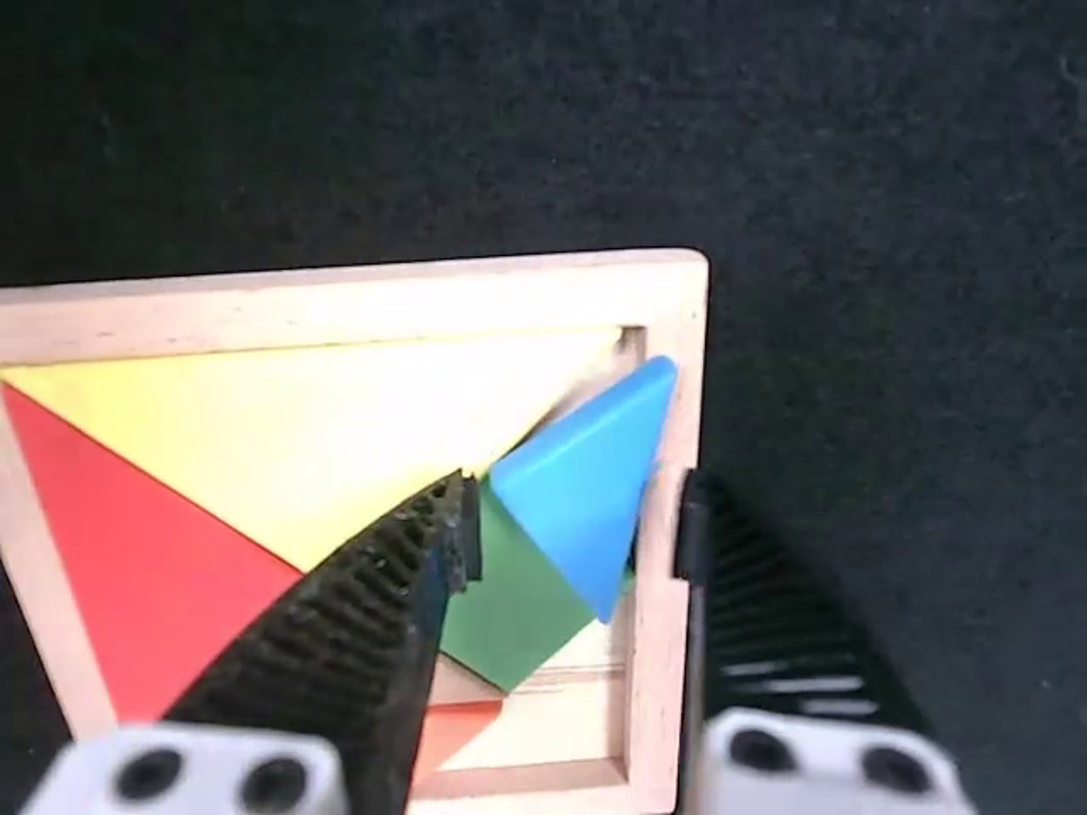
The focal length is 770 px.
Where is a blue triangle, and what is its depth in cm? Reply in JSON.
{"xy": [571, 484], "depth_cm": 12.7}
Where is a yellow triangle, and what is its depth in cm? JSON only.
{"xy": [296, 442], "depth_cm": 13.3}
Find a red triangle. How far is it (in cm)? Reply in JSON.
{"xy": [167, 584], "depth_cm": 14.1}
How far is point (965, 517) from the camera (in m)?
0.16
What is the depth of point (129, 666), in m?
0.15
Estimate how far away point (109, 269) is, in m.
0.12
